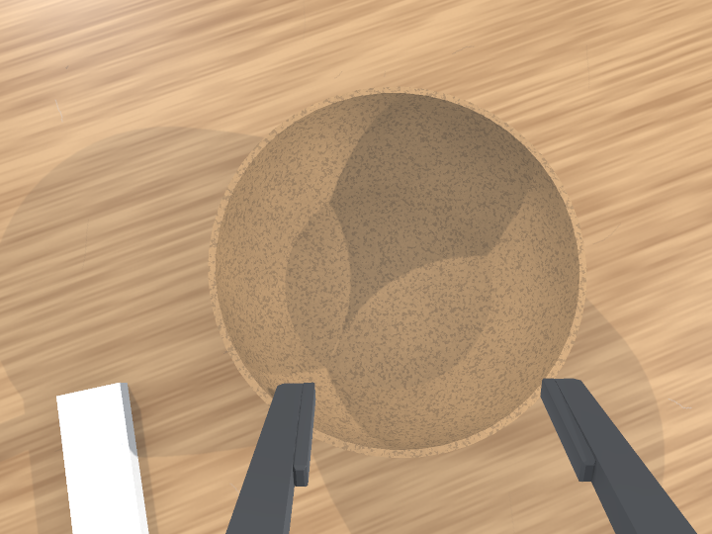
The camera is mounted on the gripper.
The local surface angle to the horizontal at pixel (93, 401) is 0 deg.
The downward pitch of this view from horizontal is 78 deg.
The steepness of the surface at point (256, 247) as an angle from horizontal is 59 deg.
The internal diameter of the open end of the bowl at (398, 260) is 8.3 cm.
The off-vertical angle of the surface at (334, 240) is 90 deg.
